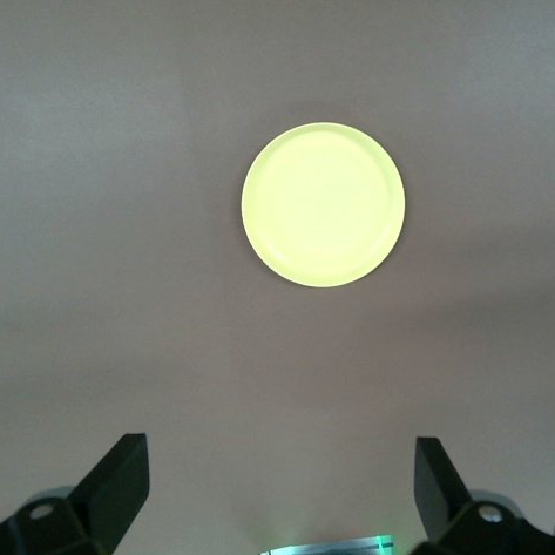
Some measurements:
How far above or below the gripper's pointing line does the yellow plate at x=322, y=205 sit in the in-hand camera, in meters?
0.106 meters up
Looking down from my wrist, is the yellow plate off to my left?
no
Robot, how far forward along the gripper's axis is the yellow plate from your fingertips, in meters?
0.375 meters
